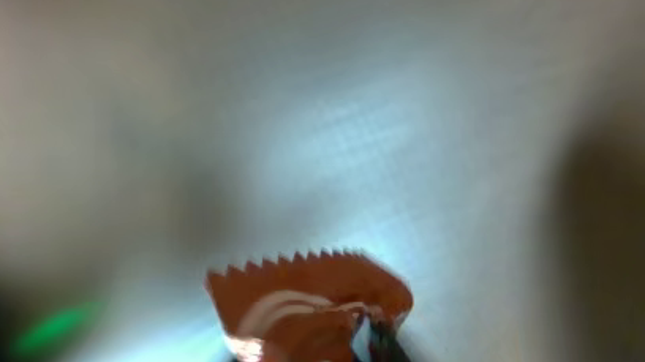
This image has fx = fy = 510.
> Which object has the greater depth, pixel (67, 241) or pixel (546, 337)?
pixel (67, 241)
> Estimate the distance that separates pixel (149, 0) and pixel (546, 337). [cm] A rough figure will do.
20
> Along the viewing direction, how far away is pixel (460, 247)? [cm] A rough figure will do.
17
> Measured from the camera, is pixel (263, 78) farther than pixel (128, 108)? True or false?
false
